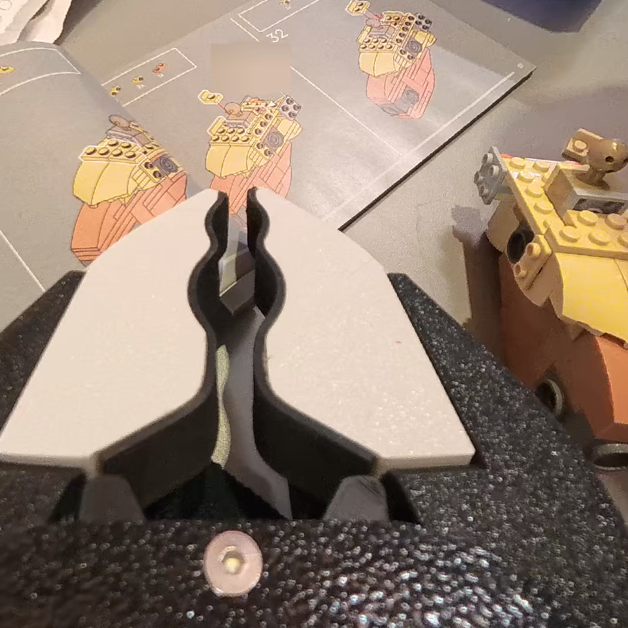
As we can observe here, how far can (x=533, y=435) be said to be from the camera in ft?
0.25

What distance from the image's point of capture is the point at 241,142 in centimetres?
19.6

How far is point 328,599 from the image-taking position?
5.3 centimetres

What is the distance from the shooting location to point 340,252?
0.335ft

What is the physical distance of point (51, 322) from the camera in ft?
0.26

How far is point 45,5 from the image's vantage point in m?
0.20

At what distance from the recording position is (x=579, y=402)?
0.15m

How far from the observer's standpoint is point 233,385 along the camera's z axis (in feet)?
0.54

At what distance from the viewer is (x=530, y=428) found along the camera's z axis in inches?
2.99
